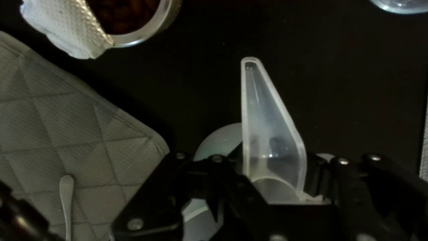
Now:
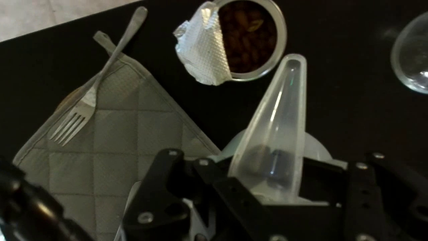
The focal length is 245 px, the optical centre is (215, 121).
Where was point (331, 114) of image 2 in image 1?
[282, 59]
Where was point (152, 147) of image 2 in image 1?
[67, 137]
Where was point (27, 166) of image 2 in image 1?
out of view
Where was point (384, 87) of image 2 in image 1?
[352, 9]
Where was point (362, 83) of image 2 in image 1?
[321, 9]
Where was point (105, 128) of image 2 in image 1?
[3, 124]
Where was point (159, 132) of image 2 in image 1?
[68, 118]
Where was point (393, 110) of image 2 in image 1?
[366, 39]
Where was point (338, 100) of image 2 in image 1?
[289, 39]
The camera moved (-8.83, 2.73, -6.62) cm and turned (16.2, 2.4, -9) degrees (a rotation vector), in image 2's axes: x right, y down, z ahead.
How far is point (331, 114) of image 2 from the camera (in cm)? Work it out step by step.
Match in image 1: (282, 59)
Lens distortion: small
Without the rotation = (282, 59) rotated by (-16.2, -2.4, 9) degrees = (273, 140)
Shift in x = 273 - 331 = -58 px
Pixels from centre = 273 - 215 = 58 px
Depth = (focal length * move right - pixels from centre * move ahead) / shift = (245 * (-8.83) - 58 * (-6.62)) / (-58) = (-2163.35 - (-383.96)) / (-58) = -1779.39 / (-58) = 30.7 cm
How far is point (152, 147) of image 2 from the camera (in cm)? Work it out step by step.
Match in image 1: (67, 137)
Lens distortion: small
Without the rotation = (67, 137) rotated by (-16.2, -2.4, 9) degrees = (39, 184)
Shift in x = 39 - 152 = -113 px
Pixels from centre = 39 - 215 = -176 px
Depth = (focal length * move right - pixels from centre * move ahead) / shift = (245 * (-8.83) - (-176) * (-6.62)) / (-113) = (-2163.35 - 1165.12) / (-113) = -3328.47 / (-113) = 29.5 cm
